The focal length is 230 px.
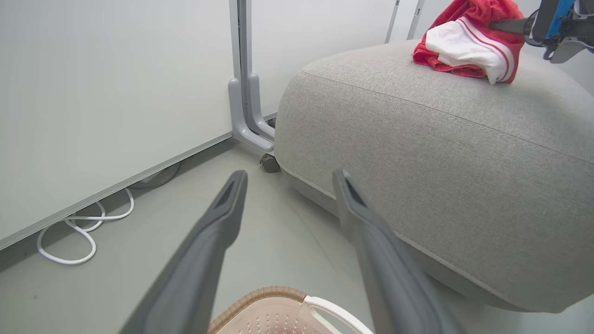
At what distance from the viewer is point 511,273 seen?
28.9 centimetres

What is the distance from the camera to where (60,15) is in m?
0.324

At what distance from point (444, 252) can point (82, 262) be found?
669 millimetres

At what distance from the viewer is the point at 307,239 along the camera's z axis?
20.45 inches

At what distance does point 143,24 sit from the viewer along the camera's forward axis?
0.421 metres

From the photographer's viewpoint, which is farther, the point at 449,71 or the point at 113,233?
the point at 113,233

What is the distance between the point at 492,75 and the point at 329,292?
0.455 metres

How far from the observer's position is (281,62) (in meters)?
0.779

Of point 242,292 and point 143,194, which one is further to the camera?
point 143,194

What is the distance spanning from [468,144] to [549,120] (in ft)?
0.327

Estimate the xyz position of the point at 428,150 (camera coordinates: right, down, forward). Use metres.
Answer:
(0.181, -0.014, 0.308)

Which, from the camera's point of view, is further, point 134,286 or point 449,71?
point 134,286

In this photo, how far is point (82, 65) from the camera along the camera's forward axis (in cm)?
37.3

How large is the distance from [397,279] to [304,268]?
1.487 feet

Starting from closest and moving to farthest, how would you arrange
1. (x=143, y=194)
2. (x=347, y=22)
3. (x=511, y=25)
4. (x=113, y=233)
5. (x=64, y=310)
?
(x=511, y=25), (x=64, y=310), (x=113, y=233), (x=143, y=194), (x=347, y=22)

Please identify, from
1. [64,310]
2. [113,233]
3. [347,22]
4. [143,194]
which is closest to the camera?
[64,310]

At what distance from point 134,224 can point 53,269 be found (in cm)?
15.7

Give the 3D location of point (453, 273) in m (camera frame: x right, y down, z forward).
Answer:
(0.254, 0.184, 0.356)

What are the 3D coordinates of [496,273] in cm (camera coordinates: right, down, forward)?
(28.0, 15.9, 30.3)

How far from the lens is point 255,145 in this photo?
2.299ft

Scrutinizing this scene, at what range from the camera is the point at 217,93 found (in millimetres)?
624

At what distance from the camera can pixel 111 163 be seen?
18.74 inches

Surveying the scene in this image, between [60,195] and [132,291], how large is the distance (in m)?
0.238
